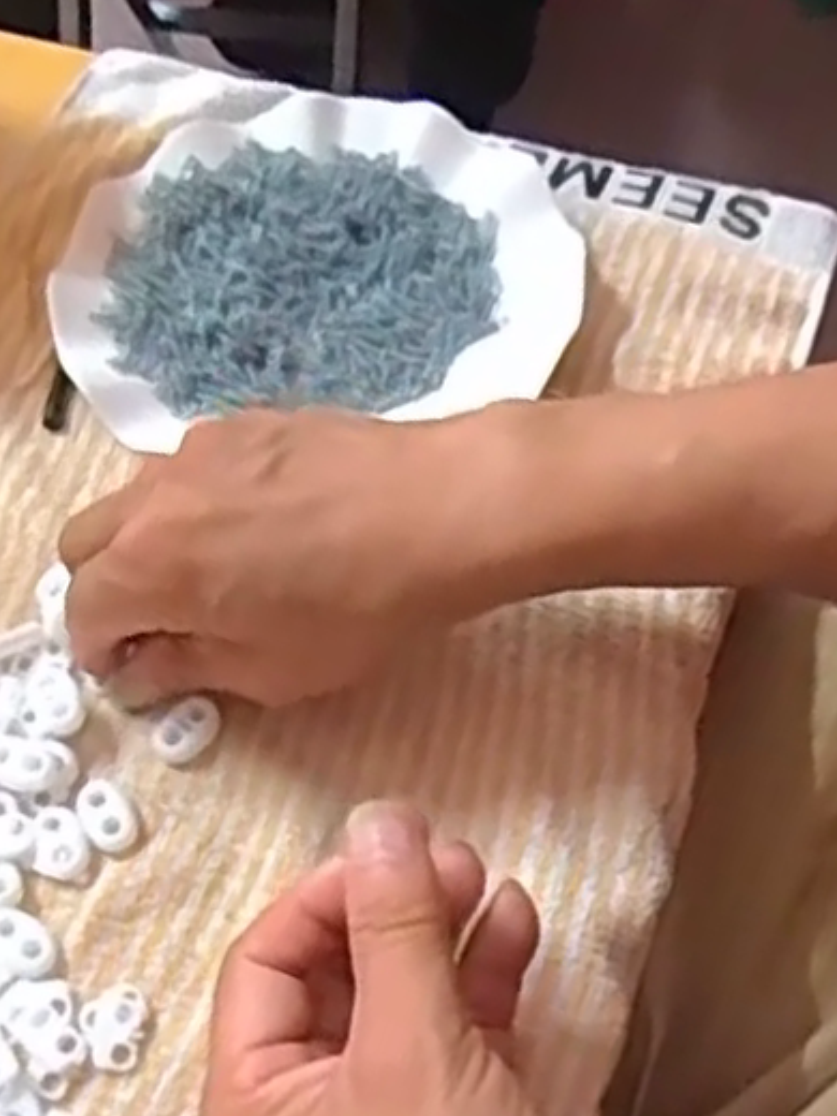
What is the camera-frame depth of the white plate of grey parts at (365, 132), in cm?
50.0
